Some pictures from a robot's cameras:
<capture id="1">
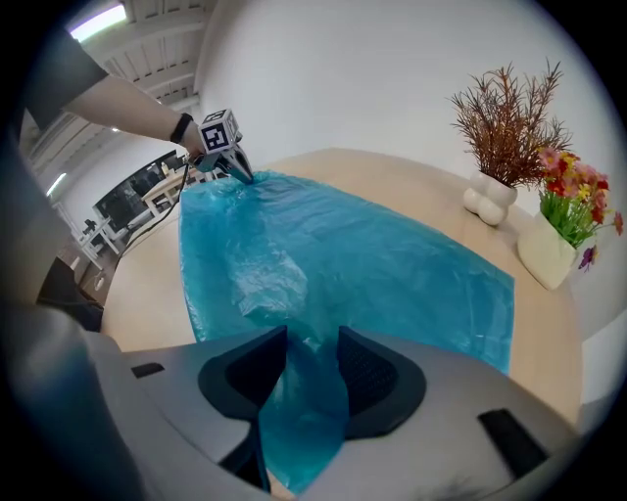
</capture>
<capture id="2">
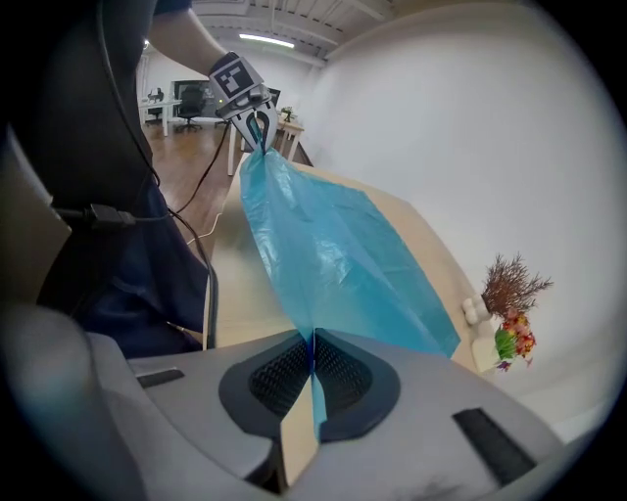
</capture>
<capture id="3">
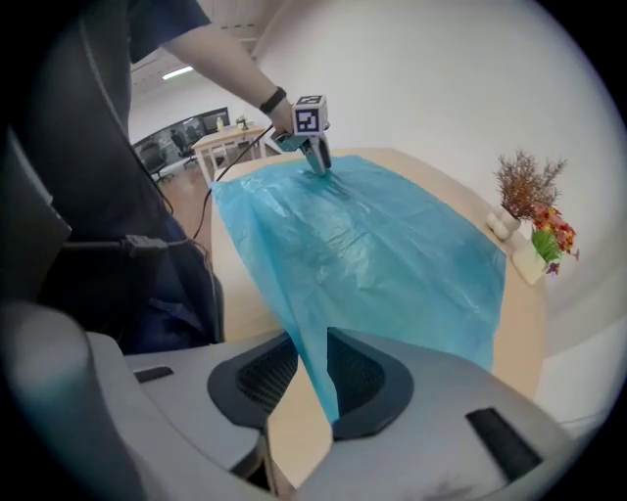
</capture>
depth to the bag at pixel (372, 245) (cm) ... 21.0
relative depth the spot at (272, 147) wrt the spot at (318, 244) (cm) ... 291.0
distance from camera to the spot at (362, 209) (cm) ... 28.7
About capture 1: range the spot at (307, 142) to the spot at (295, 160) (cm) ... 51.5
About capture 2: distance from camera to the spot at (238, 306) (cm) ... 17.8
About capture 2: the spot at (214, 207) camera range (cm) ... 136.4
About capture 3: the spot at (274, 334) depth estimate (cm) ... 8.8
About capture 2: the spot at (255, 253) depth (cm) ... 23.7
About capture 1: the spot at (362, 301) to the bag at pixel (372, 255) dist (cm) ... 4.6
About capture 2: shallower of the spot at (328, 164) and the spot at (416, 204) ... spot at (416, 204)
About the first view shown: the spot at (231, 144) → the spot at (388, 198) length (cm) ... 35.1
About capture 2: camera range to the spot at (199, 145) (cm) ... 207.8
